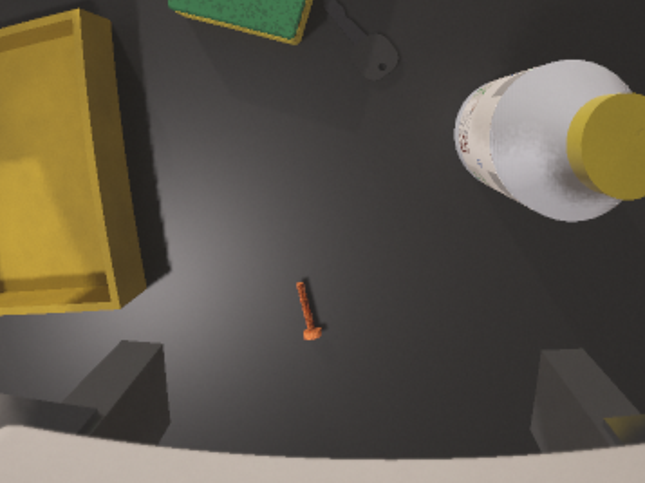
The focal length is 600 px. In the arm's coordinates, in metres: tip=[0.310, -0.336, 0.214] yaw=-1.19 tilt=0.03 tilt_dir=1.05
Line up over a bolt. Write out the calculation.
Bolt: at (309, 322)
Spot straight below the gripper: (361, 221)
Error right in the picture ≈ -0.026 m
Error up in the picture ≈ -0.054 m
Picture right, in the arm's axes = (cos(yaw), sin(yaw)) = (cos(-1.19), sin(-1.19)) = (0.372, -0.928)
Picture up, in the arm's axes = (-sin(yaw), cos(yaw)) = (0.928, 0.372)
Move = error right × picture right + error up × picture up = -0.026 × (0.372, -0.928) + (-0.054) × (0.928, 0.372) = (-0.060, 0.004) m
New position = tip + move = (0.310, -0.336) + (-0.060, 0.004) = (0.250, -0.332) m
Distance to move = √((-0.060)² + 0.004²) = 0.060 m
Lined up already (within 0.02 m)? 0.060 ≥ 0.02, so no
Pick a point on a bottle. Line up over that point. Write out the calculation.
Bottle: at (550, 140)
Spot straight below the gripper: (361, 221)
Error right in the picture ≈ 0.059 m
Error up in the picture ≈ 0.048 m
Picture right, in the arm's axes = (cos(yaw), sin(yaw)) = (cos(-1.19), sin(-1.19)) = (0.372, -0.928)
Picture up, in the arm's axes = (-sin(yaw), cos(yaw)) = (0.928, 0.372)
Move = error right × picture right + error up × picture up = 0.059 × (0.372, -0.928) + 0.048 × (0.928, 0.372) = (0.066, -0.037) m
New position = tip + move = (0.310, -0.336) + (0.066, -0.037) = (0.376, -0.373) m
Distance to move = √(0.066² + (-0.037)²) = 0.076 m
Lined up already (within 0.02 m)? 0.076 ≥ 0.02, so no
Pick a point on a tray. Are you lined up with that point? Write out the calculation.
Tray: at (28, 169)
Spot straight below the gripper: (361, 221)
Error right in the picture ≈ -0.191 m
Error up in the picture ≈ 0.025 m
Picture right, in the arm's axes = (cos(yaw), sin(yaw)) = (cos(-1.19), sin(-1.19)) = (0.372, -0.928)
Picture up, in the arm's axes = (-sin(yaw), cos(yaw)) = (0.928, 0.372)
Move = error right × picture right + error up × picture up = -0.191 × (0.372, -0.928) + 0.025 × (0.928, 0.372) = (-0.048, 0.187) m
New position = tip + move = (0.310, -0.336) + (-0.048, 0.187) = (0.262, -0.149) m
Distance to move = √((-0.048)² + 0.187²) = 0.193 m
Lined up (within 0.02 m)? 0.193 ≥ 0.02, so no
